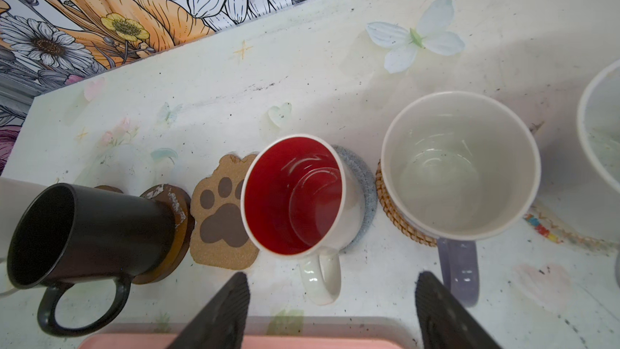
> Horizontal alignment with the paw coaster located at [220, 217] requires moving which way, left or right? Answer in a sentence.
For alignment with the paw coaster located at [220, 217], the direction of travel is left.
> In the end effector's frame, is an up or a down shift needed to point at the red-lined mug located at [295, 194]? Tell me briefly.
The gripper should go down.
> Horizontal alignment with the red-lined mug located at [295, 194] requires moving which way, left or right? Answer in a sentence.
For alignment with the red-lined mug located at [295, 194], the direction of travel is left.
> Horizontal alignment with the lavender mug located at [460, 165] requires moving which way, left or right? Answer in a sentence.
For alignment with the lavender mug located at [460, 165], the direction of travel is right.
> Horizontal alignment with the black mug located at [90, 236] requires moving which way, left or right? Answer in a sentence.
For alignment with the black mug located at [90, 236], the direction of travel is left.
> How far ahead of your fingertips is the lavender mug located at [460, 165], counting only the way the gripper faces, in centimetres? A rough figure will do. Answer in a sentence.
Counting only the direction the gripper points, the lavender mug located at [460, 165] is ahead of the jaw tips by 12 centimetres.
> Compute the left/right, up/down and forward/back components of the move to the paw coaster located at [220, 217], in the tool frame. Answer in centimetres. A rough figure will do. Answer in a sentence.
Move the gripper 13 centimetres to the left, 11 centimetres down and 15 centimetres forward.
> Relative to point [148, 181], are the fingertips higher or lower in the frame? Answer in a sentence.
The fingertips are lower in the frame.
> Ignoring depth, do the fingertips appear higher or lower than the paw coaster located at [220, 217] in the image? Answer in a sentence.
The fingertips are lower in the image.
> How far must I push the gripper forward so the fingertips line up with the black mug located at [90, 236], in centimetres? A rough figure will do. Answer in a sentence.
The forward offset of the black mug located at [90, 236] from the gripper's fingertips along the gripper's axis is 9 centimetres.
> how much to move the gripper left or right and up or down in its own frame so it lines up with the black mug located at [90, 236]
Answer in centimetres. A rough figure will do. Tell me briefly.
You'd move 21 centimetres to the left and 7 centimetres down.
